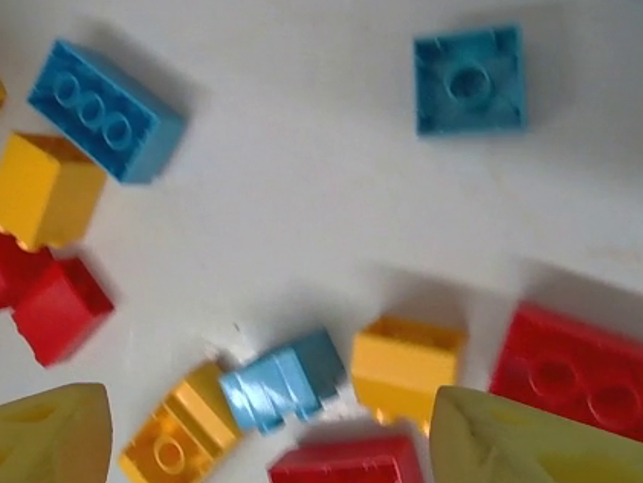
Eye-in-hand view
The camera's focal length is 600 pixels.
The distance separating the light blue lego @ (281, 378) and point (584, 268) is roughly 102 mm.
The distance separating point (269, 107) and the yellow lego @ (171, 437) is roughly 132 mm.
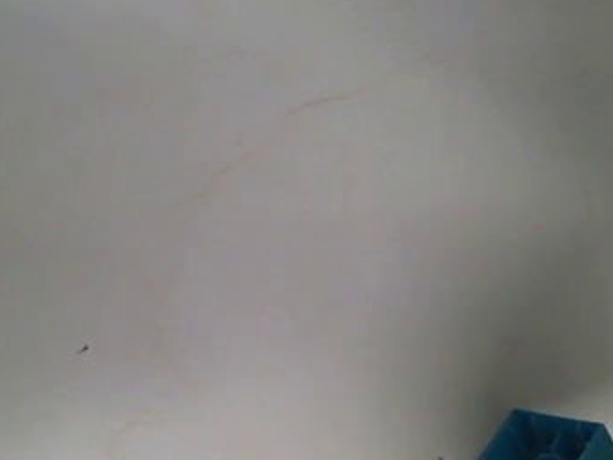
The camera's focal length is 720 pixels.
The distance separating point (450, 207) and point (22, 430) is roughly 144 mm.
The distance separating point (374, 433) and point (291, 433) is roughly 30 mm.
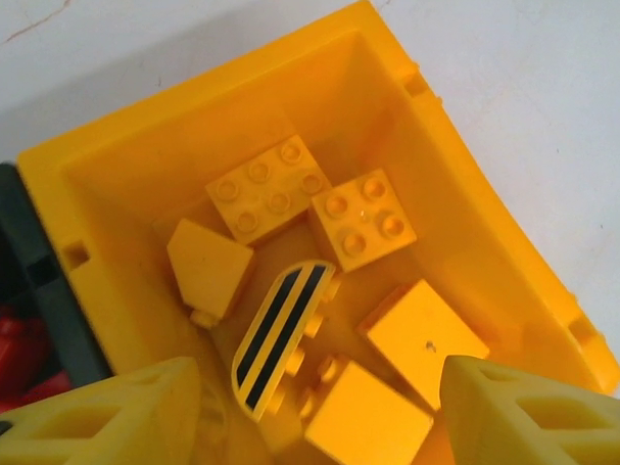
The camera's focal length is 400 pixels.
The distance separating point (284, 101) and the yellow container @ (467, 198) is roughly 73 mm.
The distance separating point (263, 363) and point (50, 96) is roughly 170 mm.
